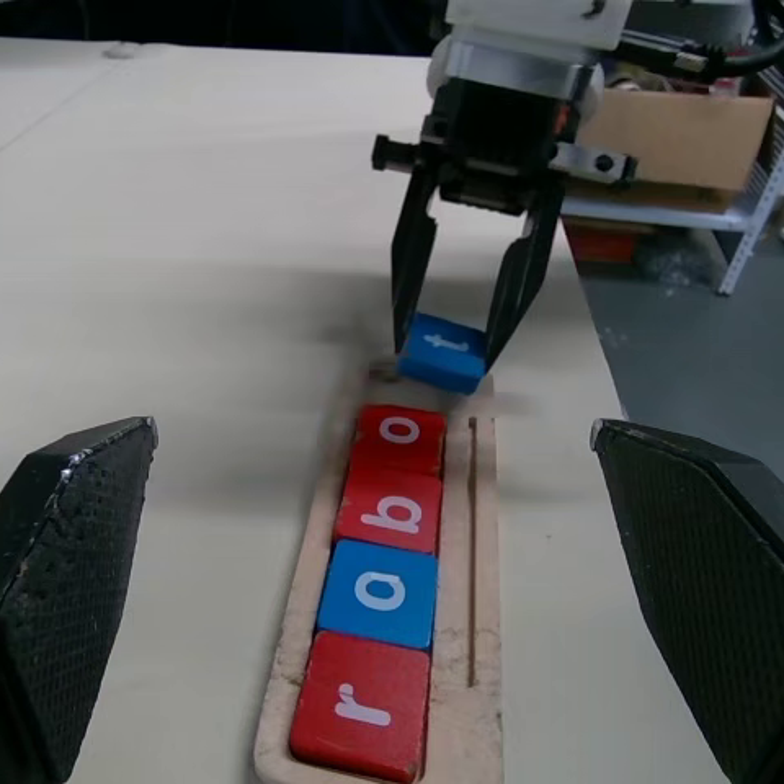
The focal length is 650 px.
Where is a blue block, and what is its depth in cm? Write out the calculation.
Position in the image: (379, 588)
Edges: (326, 583), (433, 604)
Apparent size = √((433 − 326)² + (604 − 583)²) = 109 px
Actual size ≈ 3.1 cm
Distance = focal length × actual size ÷ apparent size = 650 × 3.1 ÷ 109 = 18.5 cm
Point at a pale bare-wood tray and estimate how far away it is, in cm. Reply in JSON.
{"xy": [464, 739], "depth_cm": 16.1}
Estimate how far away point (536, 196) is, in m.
0.242
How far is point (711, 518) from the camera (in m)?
0.074
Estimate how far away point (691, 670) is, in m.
0.076
